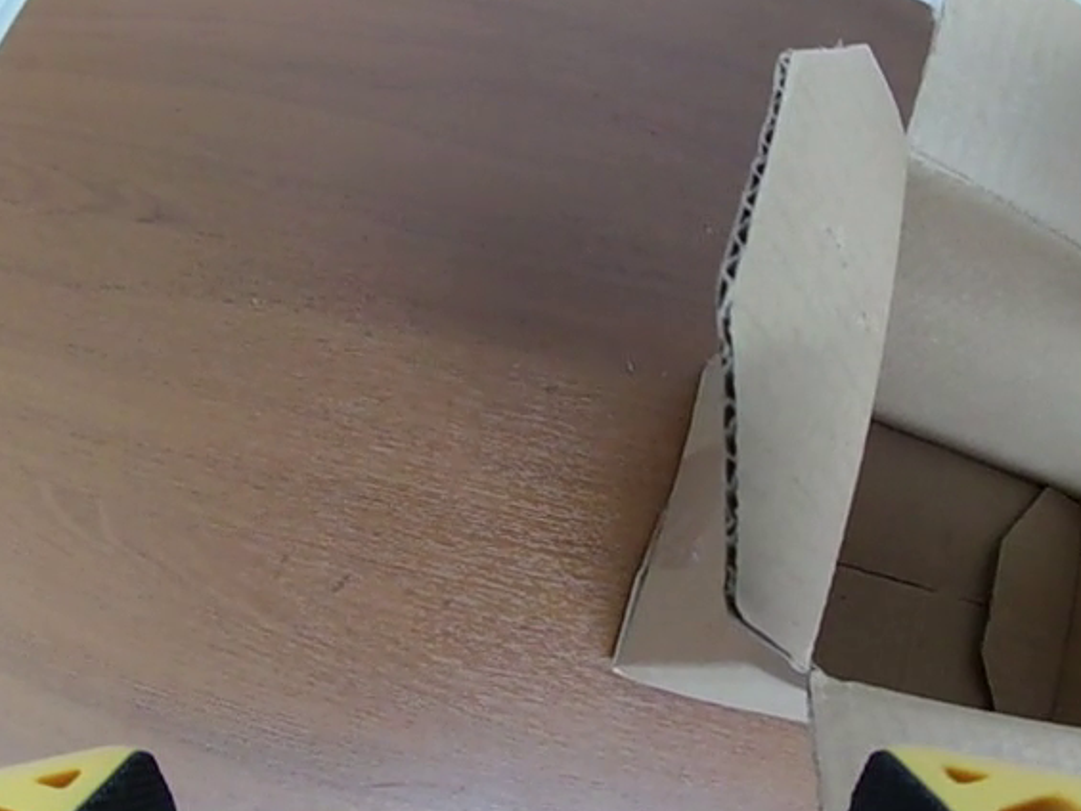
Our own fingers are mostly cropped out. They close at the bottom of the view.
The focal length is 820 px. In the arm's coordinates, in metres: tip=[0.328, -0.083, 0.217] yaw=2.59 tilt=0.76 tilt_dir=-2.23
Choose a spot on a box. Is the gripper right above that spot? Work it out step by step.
Box: pixel (1034, 540)
Going straight down, the gripper lands at: (459, 677)
Error right in the picture ≈ 0.272 m
Error up in the picture ≈ 0.045 m
Picture right, in the arm's axes = (cos(yaw), sin(yaw)) = (cos(2.59), sin(2.59)) = (-0.852, 0.524)
Picture up, in the arm's axes = (-sin(yaw), cos(yaw)) = (-0.524, -0.852)
Move = error right × picture right + error up × picture up = 0.272 × (-0.852, 0.524) + 0.045 × (-0.524, -0.852) = (-0.255, 0.104) m
Goal = tip + move = (0.328, -0.083) + (-0.255, 0.104) = (0.073, 0.021) m
Distance to move = √((-0.255)² + 0.104²) = 0.275 m
Lined up (within 0.02 m)? 0.275 ≥ 0.02, so no
